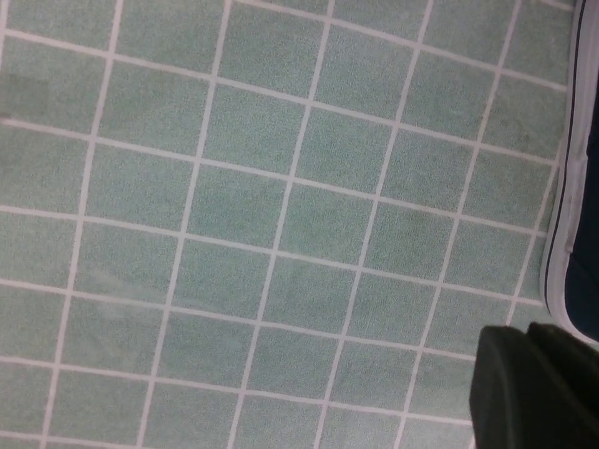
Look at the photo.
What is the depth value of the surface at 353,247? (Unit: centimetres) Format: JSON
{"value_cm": 30.7}
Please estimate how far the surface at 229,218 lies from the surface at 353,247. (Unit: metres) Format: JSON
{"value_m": 0.069}
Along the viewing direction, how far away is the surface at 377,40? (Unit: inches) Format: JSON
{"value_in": 11.4}
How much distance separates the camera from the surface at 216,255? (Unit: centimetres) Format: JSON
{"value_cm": 29.6}
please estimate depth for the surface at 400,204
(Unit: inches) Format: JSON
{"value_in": 12.1}
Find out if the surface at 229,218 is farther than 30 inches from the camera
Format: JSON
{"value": false}
